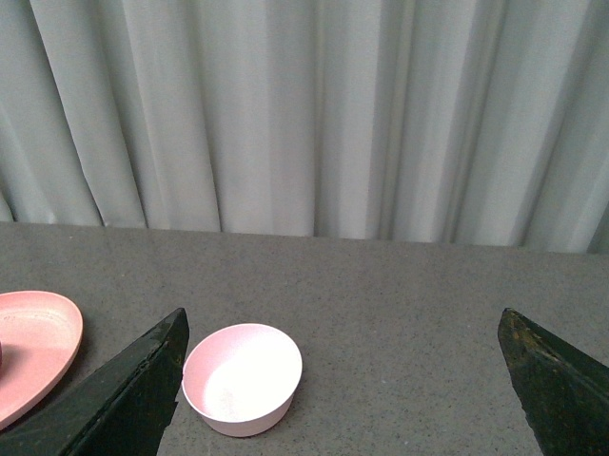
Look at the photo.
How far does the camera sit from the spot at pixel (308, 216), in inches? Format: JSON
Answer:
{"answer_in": 27.0}
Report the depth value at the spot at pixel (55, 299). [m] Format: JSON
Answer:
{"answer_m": 0.505}
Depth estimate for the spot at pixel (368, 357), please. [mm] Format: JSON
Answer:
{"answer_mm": 452}
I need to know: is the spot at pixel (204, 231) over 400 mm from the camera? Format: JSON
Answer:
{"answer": true}
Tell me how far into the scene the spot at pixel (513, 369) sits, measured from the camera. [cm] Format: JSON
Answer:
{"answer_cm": 9.3}
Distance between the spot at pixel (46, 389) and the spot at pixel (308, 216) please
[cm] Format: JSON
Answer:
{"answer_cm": 44.8}
